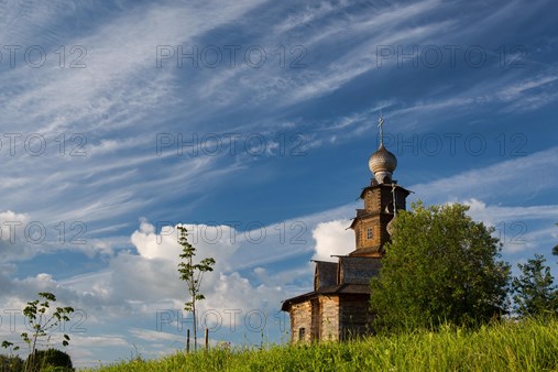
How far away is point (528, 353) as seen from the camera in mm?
9207

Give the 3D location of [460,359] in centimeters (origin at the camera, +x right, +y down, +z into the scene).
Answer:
(310, 296, 940)

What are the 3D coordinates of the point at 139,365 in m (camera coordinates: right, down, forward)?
(-4.01, 5.16, 15.53)

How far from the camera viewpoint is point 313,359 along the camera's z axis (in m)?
11.5

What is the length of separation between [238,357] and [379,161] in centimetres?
4225

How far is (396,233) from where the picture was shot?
3321cm

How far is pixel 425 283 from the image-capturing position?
29.3 meters

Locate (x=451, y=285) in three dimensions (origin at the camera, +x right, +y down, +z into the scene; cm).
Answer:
(928, 536, 2952)

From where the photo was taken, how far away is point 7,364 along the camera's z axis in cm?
3865

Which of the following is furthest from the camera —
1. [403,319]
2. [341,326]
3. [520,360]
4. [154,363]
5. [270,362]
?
[341,326]

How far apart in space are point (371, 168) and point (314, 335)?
19800mm

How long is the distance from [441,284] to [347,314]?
1122 cm

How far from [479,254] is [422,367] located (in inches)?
932

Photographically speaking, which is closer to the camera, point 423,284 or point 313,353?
point 313,353

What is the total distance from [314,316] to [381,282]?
37.3 ft

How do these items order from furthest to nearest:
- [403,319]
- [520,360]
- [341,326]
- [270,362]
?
[341,326] > [403,319] > [270,362] > [520,360]

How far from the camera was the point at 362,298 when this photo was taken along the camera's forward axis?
128 feet

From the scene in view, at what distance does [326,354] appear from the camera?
11.8 meters

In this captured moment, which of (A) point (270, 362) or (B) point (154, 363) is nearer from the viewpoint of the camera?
(A) point (270, 362)

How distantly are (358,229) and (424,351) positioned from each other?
4140 cm

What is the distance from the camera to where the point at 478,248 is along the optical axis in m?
31.0

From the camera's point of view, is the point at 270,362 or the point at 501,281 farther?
the point at 501,281

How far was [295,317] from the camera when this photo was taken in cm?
4481
